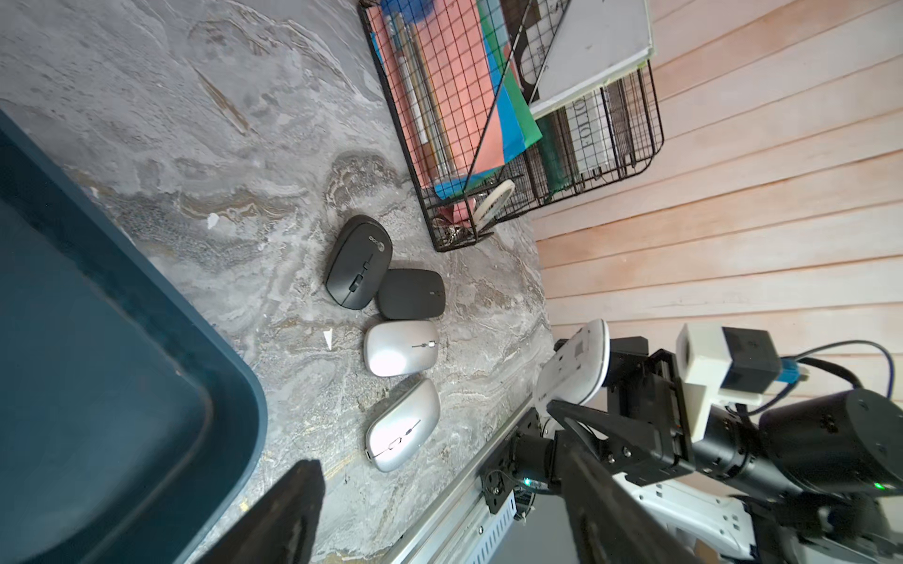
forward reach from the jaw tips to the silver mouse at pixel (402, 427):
177 millimeters
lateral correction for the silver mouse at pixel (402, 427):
Left
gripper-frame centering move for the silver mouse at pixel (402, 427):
Left by 43 millimeters, down by 189 millimeters
